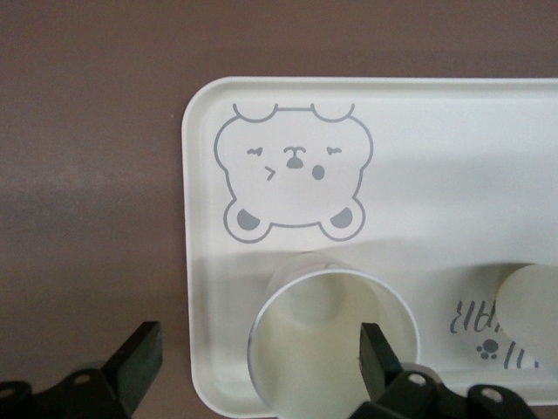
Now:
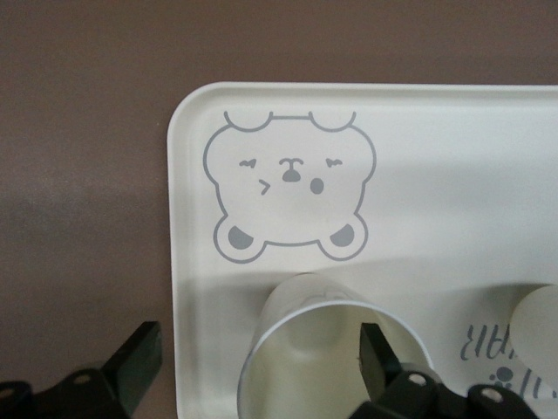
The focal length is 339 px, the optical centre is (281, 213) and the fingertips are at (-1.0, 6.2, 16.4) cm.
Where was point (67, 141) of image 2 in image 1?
[89, 132]
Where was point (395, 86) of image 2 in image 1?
[391, 80]
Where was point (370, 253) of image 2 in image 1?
[367, 234]
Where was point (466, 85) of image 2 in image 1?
[458, 79]
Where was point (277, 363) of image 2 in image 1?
[282, 333]
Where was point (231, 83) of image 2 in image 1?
[239, 77]
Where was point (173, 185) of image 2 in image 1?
[187, 172]
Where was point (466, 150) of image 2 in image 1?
[459, 140]
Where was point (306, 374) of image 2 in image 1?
[308, 343]
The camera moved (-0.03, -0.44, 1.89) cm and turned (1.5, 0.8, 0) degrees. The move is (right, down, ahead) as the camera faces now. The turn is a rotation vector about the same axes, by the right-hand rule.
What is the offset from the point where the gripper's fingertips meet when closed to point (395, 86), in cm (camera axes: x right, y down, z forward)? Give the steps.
Same point in image 1: (391, 80)
Lens distortion: small
Corrected for the turn = (391, 80) rotated by (-1.5, -0.8, 0) degrees = (385, 91)
Disparity in x = 385 - 395 = -10 px
Pixels from centre = 385 - 281 = 104 px
Depth = (focal length * move right - pixels from centre * move ahead) / disparity = (339 * (-0.03) - 104 * 1.89) / (-10) = (-10.17 - 196.56) / (-10) = -206.73 / (-10) = 20.7 cm
Right of the camera = (x - centre x) * depth / focal length = (395 - 281) * 20.7 / 339 = 7.0 cm
Down from the camera = (y - centre y) * depth / focal length = (86 - 213) * 20.7 / 339 = -7.8 cm
From the fingertips = (right, down, depth) - fingertips = (7.0, -7.8, 20.7) - (-1.0, 6.2, 16.4) = (8.0, -14.0, 4.3) cm
Would the fingertips close on that exact spot? no
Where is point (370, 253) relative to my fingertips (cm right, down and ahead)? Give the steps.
Same point in image 1: (367, 234)
Lens distortion: small
Corrected for the turn = (367, 234) rotated by (-1.5, -0.8, 0) degrees = (362, 243)
Disparity in y = 243 - 253 = -10 px
Pixels from centre = 243 - 213 = 30 px
Depth = (focal length * move down - pixels from centre * move ahead) / disparity = (339 * (-0.44) - 30 * 1.89) / (-10) = (-149.16 - 56.7) / (-10) = -205.86 / (-10) = 20.6 cm
Right of the camera = (x - centre x) * depth / focal length = (370 - 281) * 20.6 / 339 = 5.4 cm
Down from the camera = (y - centre y) * depth / focal length = (253 - 213) * 20.6 / 339 = 2.4 cm
From the fingertips = (right, down, depth) - fingertips = (5.4, 2.4, 20.6) - (-1.0, 6.2, 16.4) = (6.4, -3.8, 4.2) cm
Would the fingertips close on that exact spot? no
